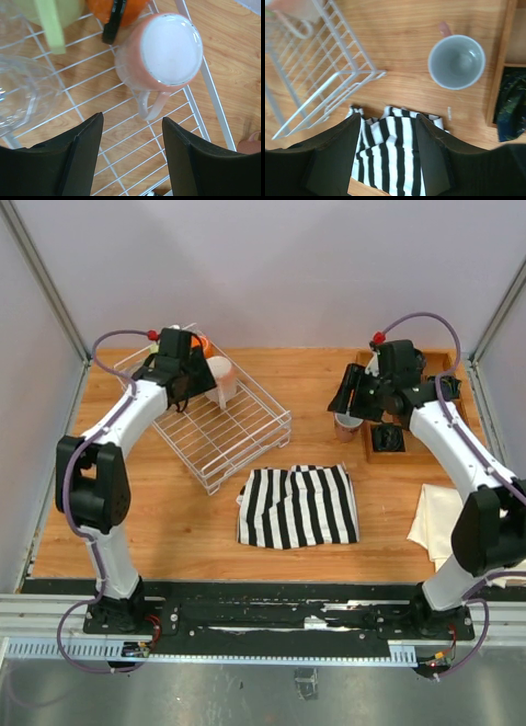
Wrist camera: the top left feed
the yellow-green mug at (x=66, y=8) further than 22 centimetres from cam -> No.
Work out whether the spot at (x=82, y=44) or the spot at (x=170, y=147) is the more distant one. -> spot at (x=82, y=44)
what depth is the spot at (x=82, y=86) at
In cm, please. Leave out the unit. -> 26
